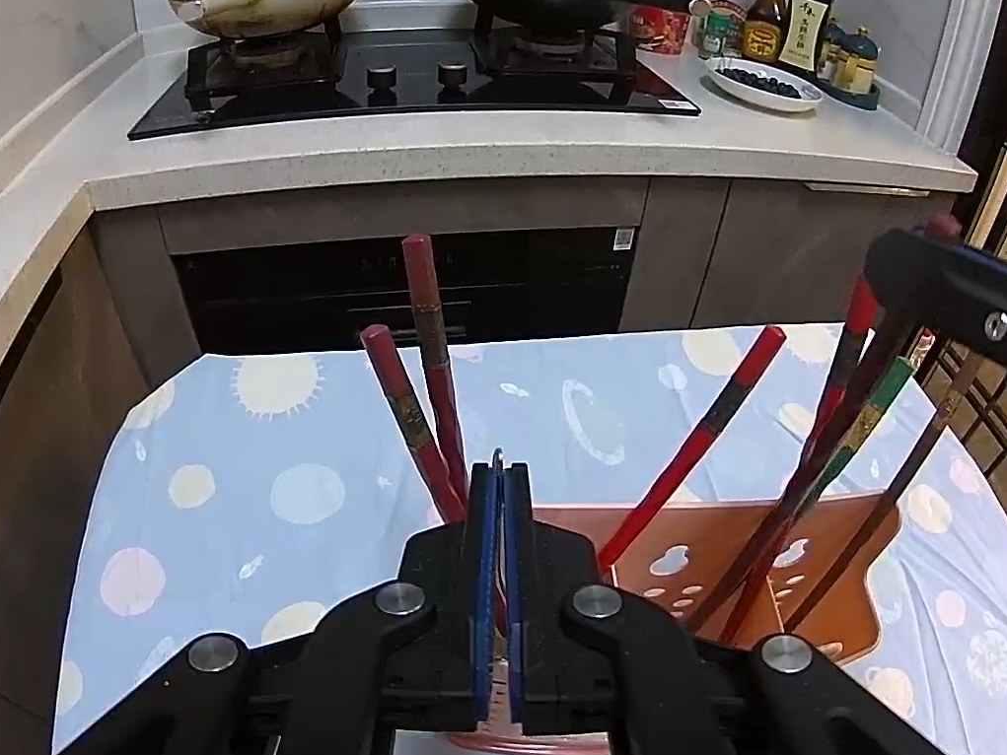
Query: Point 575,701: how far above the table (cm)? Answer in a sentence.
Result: It's 24.8 centimeters up.
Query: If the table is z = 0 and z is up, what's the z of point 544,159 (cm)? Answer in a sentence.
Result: It's 3.1 centimeters up.
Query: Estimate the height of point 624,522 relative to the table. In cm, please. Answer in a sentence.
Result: Its height is 13.8 centimeters.
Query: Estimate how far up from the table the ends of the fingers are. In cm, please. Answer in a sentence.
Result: The tips are 21.3 centimeters up.
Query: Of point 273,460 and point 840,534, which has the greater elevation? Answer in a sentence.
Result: Point 840,534 is higher.
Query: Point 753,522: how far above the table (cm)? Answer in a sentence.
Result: Its height is 13.3 centimeters.
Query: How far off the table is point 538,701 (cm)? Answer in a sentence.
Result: Its height is 24.8 centimeters.
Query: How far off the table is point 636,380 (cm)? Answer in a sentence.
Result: It's 0.0 centimeters up.
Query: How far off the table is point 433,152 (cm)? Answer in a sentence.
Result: It's 4.1 centimeters up.
